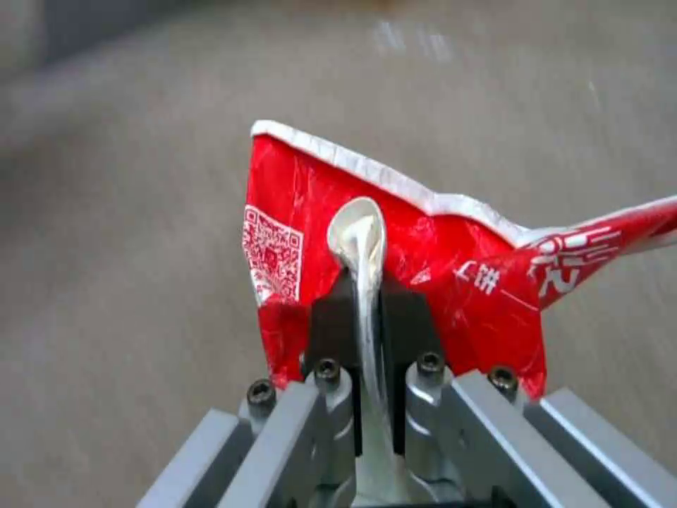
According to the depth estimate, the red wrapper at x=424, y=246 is 13.9 cm from the camera.
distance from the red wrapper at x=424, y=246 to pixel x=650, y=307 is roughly 23.9 cm
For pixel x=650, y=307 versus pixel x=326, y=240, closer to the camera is pixel x=326, y=240.
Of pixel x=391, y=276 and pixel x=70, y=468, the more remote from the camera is pixel x=70, y=468.
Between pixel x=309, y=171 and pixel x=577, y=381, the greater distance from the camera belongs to pixel x=577, y=381.
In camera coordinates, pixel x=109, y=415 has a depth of 24.4 cm.
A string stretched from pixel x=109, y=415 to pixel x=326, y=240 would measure 20.6 cm.
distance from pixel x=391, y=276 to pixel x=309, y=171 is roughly 5.0 cm
